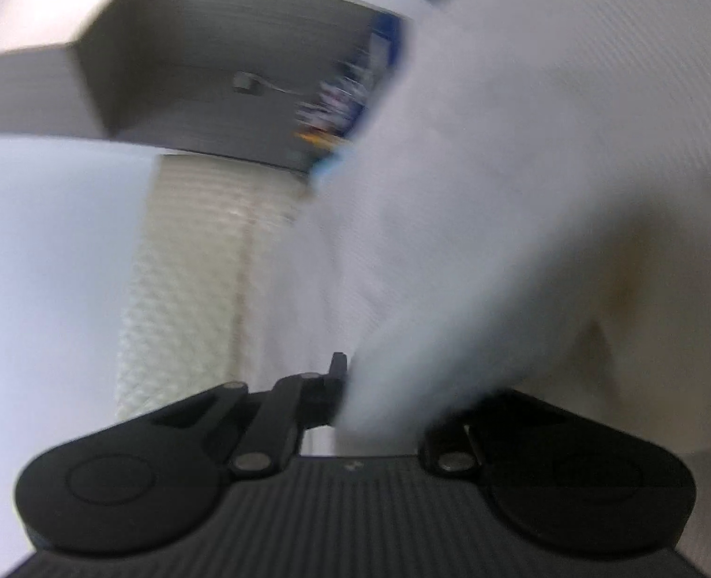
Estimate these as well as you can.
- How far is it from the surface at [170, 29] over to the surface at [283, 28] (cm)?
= 38.8
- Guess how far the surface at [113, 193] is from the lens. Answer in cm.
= 94.3
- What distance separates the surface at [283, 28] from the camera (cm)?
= 84.5
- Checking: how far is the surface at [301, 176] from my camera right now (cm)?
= 102.4
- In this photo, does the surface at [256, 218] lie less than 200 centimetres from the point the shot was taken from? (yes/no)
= yes
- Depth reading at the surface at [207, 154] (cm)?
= 96.3
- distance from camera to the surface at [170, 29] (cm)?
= 77.0
